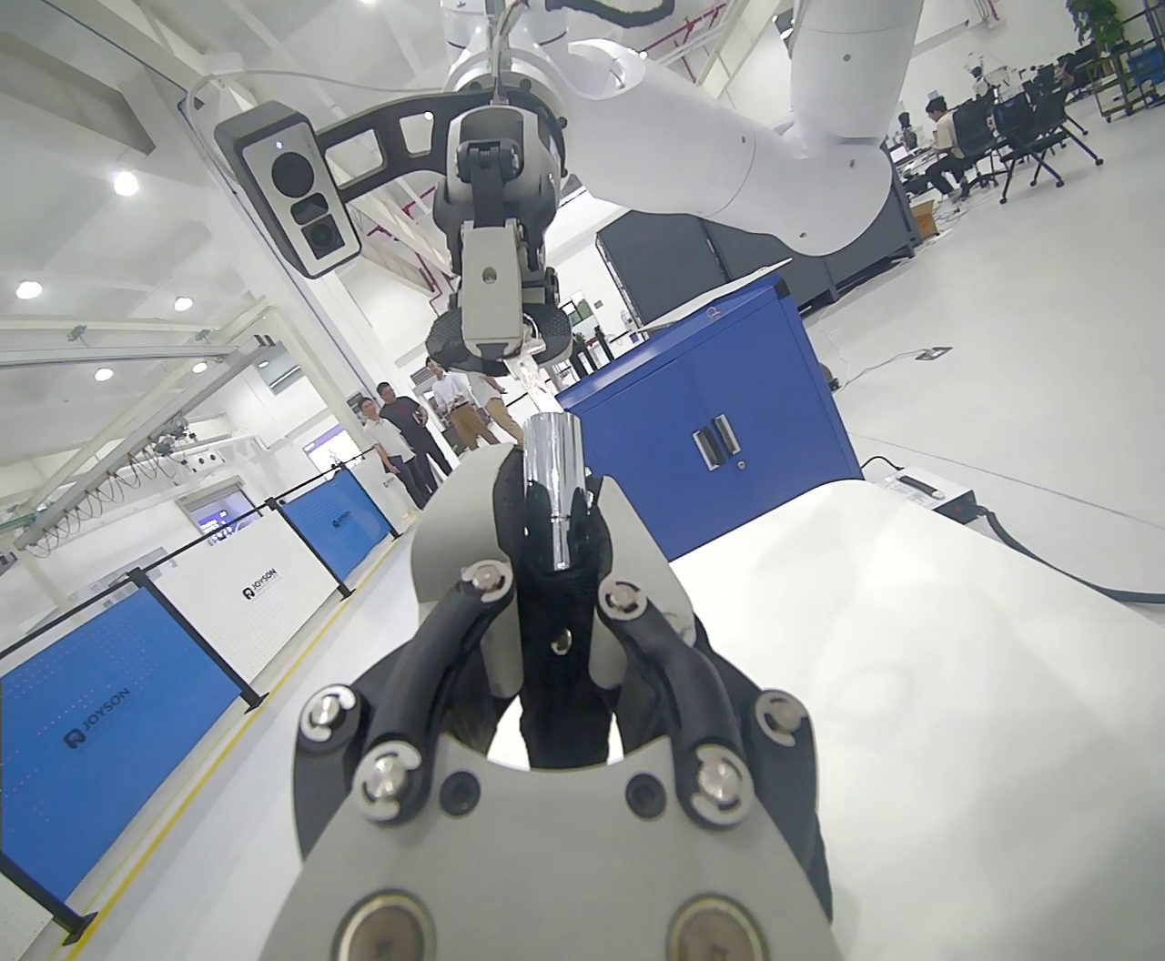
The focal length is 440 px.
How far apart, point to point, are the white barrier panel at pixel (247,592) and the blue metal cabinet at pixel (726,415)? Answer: Around 3.752 m
